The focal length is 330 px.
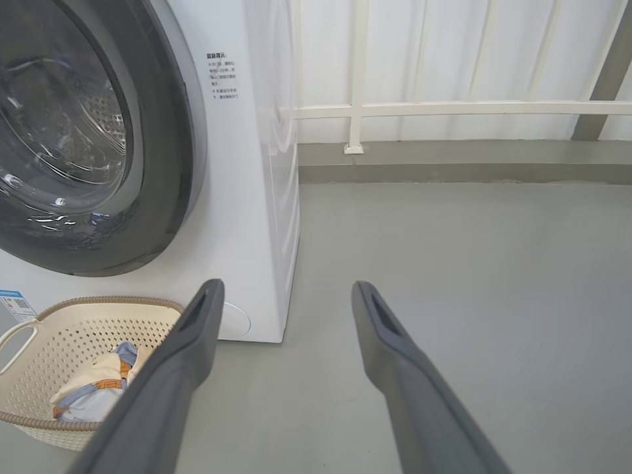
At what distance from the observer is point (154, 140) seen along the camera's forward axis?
1.092 feet

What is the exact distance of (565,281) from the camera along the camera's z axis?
749 mm

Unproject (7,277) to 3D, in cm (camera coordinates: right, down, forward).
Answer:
(-55.6, 7.4, 52.0)

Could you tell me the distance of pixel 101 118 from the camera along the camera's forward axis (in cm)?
40.1

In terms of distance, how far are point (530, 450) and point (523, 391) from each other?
92mm

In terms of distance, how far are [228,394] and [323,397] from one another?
0.508 feet

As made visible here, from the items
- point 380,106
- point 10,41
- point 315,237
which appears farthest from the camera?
point 380,106

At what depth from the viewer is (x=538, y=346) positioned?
1.995 ft

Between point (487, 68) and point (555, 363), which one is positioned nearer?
point (555, 363)

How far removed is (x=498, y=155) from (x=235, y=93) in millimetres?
1098

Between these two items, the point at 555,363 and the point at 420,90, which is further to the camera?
the point at 420,90

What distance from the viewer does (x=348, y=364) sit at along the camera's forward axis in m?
0.573

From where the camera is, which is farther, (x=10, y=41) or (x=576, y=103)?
(x=576, y=103)

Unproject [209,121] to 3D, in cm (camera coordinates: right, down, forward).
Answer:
(-11.9, -13.0, 35.7)

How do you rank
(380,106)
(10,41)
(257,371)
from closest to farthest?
(10,41) < (257,371) < (380,106)

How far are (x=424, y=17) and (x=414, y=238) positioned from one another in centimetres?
67.3

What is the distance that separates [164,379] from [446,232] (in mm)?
931

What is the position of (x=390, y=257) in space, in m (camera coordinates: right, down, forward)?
(0.179, 0.052, 0.826)

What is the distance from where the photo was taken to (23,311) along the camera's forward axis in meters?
0.574

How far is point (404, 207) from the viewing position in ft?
3.389

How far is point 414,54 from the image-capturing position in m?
1.075

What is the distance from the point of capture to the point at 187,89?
1.007 ft

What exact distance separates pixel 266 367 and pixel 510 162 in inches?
40.32
